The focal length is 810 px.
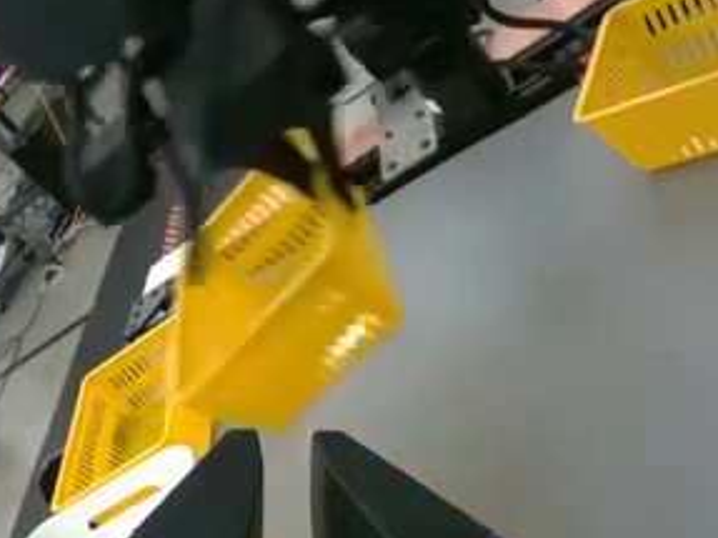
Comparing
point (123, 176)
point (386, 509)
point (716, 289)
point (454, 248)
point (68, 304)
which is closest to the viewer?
point (386, 509)

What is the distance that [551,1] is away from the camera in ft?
2.369

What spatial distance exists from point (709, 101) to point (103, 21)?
1.045ft

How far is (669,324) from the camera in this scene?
0.413m

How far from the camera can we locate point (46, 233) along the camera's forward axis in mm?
4308

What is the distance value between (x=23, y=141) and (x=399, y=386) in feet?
13.302

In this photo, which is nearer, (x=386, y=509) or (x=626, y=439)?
(x=386, y=509)

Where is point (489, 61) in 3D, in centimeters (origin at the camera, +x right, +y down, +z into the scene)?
(9.2, -15.3, 64.0)

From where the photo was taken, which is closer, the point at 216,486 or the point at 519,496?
the point at 216,486

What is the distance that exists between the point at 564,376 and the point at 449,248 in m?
0.158

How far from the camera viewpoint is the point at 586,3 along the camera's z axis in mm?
676

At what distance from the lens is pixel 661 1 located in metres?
0.529

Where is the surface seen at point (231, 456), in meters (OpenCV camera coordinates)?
(-0.015, 0.022, 0.093)

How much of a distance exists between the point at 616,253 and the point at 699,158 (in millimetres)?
70

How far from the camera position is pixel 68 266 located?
3.855m

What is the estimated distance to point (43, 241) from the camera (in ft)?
13.936

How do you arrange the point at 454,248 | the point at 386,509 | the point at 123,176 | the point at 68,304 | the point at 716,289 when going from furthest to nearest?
1. the point at 68,304
2. the point at 454,248
3. the point at 716,289
4. the point at 123,176
5. the point at 386,509

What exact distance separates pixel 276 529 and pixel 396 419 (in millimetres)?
96

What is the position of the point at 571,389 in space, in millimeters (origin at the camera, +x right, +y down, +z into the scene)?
(102, 60, 421)

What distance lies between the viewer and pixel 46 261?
13.576 ft

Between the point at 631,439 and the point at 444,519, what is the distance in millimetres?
323

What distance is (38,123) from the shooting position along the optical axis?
4.129 metres

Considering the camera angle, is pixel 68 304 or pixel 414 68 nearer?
pixel 414 68
